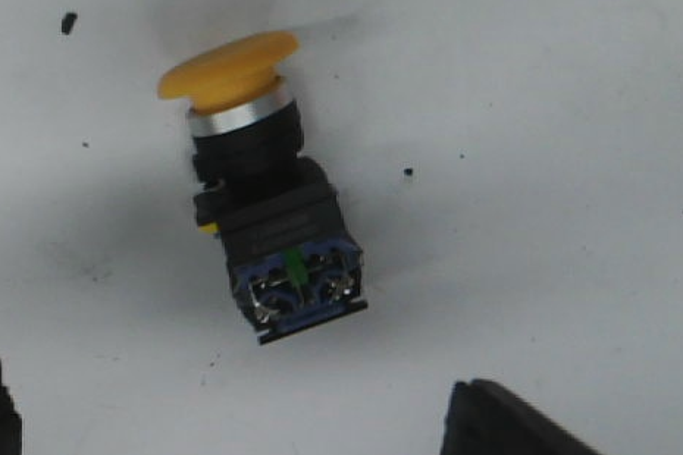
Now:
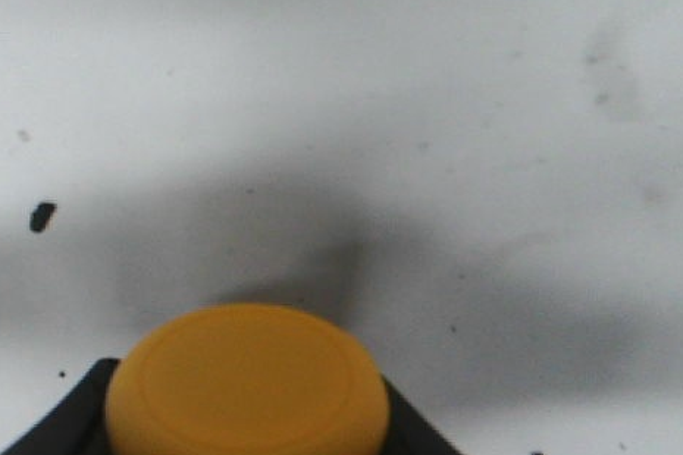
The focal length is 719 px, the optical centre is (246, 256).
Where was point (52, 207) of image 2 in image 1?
[74, 15]
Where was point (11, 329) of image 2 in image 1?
[52, 112]
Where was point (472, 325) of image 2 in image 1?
[347, 73]
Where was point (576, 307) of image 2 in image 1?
[407, 52]
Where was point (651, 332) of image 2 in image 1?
[456, 64]
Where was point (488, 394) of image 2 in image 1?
[367, 125]
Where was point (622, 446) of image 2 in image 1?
[459, 155]
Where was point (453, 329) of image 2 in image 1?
[336, 78]
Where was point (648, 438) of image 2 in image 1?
[474, 146]
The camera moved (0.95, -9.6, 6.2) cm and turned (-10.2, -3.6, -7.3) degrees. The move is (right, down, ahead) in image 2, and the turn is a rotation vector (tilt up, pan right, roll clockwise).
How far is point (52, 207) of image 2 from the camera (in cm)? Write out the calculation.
Match in image 1: (74, 15)
Lens distortion: small
Corrected for the turn = (74, 15) rotated by (10.2, 3.6, 7.3) degrees = (151, -153)
Disparity in y = -153 - 207 = -360 px
Pixels from centre = -153 - 256 = -409 px
Depth = (focal length · move down - pixels from centre · move ahead) / disparity = (719 · (-9.6) - (-409) · 6.2) / (-360) = (-6902.4 - (-2535.8)) / (-360) = -4366.6 / (-360) = 12.1 cm
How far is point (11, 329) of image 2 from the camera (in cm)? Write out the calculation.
Match in image 1: (52, 112)
Lens distortion: small
Corrected for the turn = (52, 112) rotated by (10.2, 3.6, 7.3) degrees = (119, -46)
Disparity in y = -46 - 329 = -375 px
Pixels from centre = -46 - 256 = -302 px
Depth = (focal length · move down - pixels from centre · move ahead) / disparity = (719 · (-9.6) - (-302) · 6.2) / (-375) = (-6902.4 - (-1872.4)) / (-375) = -5030 / (-375) = 13.4 cm
